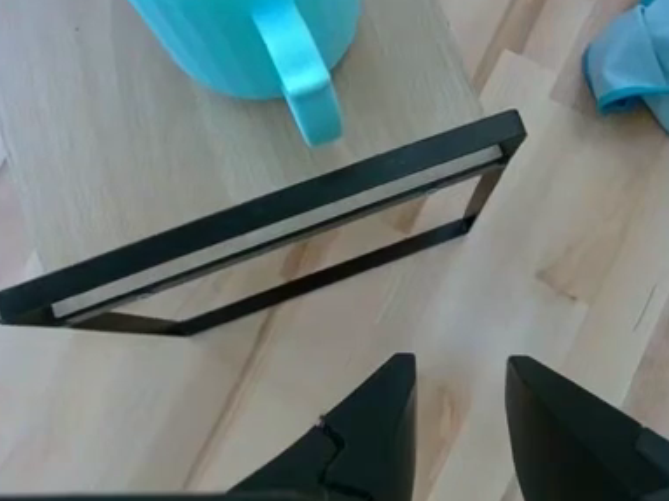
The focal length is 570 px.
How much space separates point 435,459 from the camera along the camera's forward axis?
0.35 meters

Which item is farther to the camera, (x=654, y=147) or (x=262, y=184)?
(x=654, y=147)

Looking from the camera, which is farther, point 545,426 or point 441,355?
point 441,355

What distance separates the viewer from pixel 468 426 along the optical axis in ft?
1.17

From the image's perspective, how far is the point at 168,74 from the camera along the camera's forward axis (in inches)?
10.15

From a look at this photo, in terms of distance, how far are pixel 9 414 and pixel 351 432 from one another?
39.0 centimetres

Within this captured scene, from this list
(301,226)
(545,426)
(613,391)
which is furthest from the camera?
(613,391)

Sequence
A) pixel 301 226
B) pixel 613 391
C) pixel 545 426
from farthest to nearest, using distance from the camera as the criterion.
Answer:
1. pixel 613 391
2. pixel 301 226
3. pixel 545 426

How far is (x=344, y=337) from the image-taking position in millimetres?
376

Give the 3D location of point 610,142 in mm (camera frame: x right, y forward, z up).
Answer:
(196, 383, 77)

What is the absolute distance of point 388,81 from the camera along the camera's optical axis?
0.811 ft

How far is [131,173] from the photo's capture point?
0.824 ft

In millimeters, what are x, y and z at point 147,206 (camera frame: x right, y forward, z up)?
(-76, 248, 18)

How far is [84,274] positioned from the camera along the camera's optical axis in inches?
8.35

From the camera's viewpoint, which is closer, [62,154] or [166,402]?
[62,154]

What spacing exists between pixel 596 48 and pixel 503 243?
0.15 meters

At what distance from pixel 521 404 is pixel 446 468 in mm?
292

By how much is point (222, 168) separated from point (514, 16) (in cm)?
27.5

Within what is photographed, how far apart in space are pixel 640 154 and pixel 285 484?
40.0 cm

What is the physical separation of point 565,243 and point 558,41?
0.15m

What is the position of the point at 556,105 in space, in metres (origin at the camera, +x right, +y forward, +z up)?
(0.159, 0.392, 0.104)

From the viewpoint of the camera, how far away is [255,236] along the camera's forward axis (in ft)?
0.71

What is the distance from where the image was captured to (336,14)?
0.684 feet
